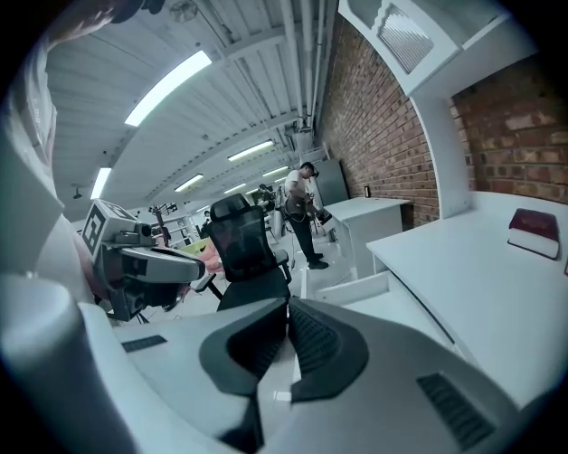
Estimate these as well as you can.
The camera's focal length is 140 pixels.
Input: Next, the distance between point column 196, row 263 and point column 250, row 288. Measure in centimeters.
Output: 95.1
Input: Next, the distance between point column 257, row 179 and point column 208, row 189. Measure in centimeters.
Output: 180.5
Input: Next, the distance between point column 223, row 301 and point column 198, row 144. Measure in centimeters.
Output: 333.5
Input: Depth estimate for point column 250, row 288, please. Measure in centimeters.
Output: 97.7
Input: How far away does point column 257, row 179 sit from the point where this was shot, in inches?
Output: 167.9
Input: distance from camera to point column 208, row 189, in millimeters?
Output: 4382
